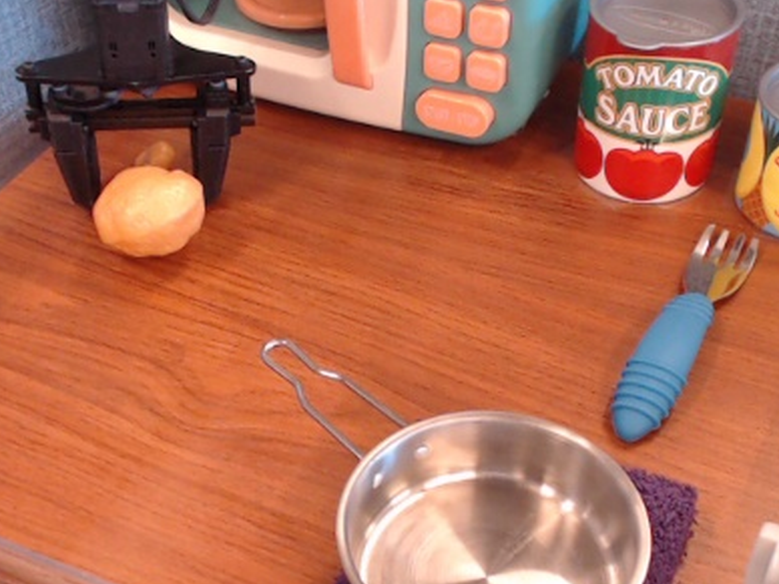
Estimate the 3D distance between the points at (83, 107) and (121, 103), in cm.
1.7
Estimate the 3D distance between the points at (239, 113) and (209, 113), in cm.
1.7
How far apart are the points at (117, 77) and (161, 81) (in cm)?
1.9
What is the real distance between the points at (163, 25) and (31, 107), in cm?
7.3
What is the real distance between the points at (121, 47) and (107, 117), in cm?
3.8
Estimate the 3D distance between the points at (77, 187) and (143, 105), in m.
0.05
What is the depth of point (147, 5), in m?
0.51
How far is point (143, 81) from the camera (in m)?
0.53
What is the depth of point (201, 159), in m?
0.55
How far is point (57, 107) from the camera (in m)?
0.53
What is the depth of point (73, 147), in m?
0.54
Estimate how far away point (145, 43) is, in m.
0.52
